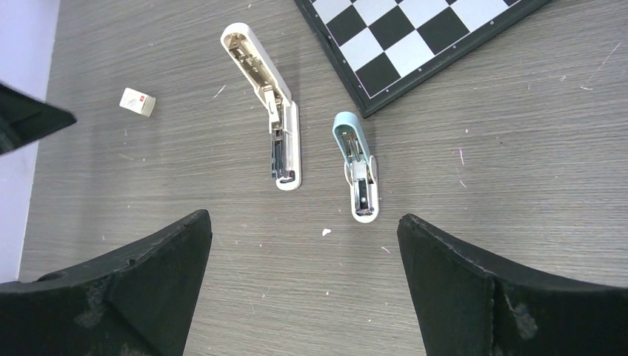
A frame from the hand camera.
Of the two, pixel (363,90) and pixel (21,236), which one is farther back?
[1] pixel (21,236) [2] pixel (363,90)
[1] pixel (21,236)
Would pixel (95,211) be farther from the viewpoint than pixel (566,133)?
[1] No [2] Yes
[2] Yes
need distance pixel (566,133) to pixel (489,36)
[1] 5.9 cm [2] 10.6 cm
[2] 10.6 cm
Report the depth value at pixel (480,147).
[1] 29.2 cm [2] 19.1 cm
[1] 29.2 cm
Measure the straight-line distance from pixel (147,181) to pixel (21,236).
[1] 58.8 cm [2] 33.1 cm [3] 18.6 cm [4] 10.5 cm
[2] 33.1 cm
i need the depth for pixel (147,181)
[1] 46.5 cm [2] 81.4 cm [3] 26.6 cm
[1] 46.5 cm
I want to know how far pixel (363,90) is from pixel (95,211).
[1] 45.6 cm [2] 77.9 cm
[1] 45.6 cm
